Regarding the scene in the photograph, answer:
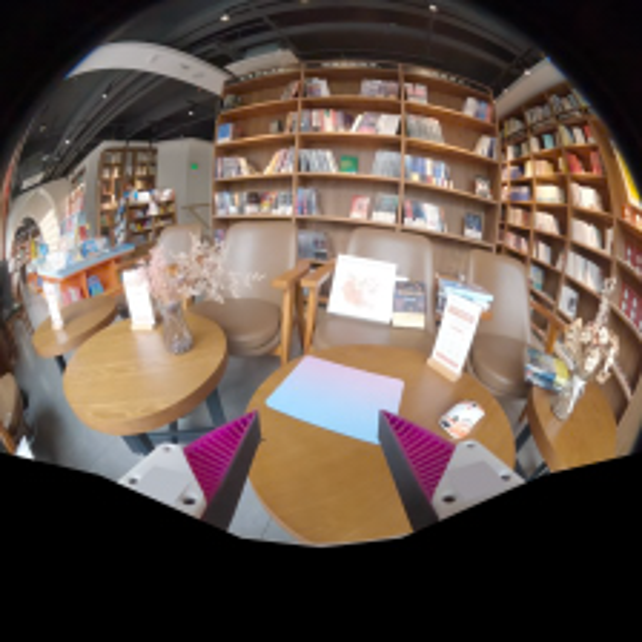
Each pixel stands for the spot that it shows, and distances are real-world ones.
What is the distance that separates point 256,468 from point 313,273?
0.83m

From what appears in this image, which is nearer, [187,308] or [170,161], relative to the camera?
[187,308]

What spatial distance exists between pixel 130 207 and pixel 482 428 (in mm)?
5528

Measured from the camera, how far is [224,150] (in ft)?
6.13

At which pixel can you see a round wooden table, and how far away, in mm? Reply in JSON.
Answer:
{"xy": [130, 374], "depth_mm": 500}

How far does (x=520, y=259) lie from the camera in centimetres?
261.7

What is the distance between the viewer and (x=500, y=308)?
3.416 feet

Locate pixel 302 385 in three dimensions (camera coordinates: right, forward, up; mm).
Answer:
(-42, 554, -148)

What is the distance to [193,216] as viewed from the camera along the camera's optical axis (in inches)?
202.39

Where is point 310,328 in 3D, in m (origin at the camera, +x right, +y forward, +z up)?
(-0.043, 1.068, -0.035)

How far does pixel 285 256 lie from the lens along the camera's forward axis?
124.2 centimetres

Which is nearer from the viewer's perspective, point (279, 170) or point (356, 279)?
point (356, 279)

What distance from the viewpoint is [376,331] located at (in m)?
1.02

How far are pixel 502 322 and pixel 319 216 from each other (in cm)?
160.9

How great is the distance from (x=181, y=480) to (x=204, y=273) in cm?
54.3

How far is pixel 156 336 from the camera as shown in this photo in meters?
0.68

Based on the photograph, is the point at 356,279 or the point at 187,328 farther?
the point at 356,279

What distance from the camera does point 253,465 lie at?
356 millimetres
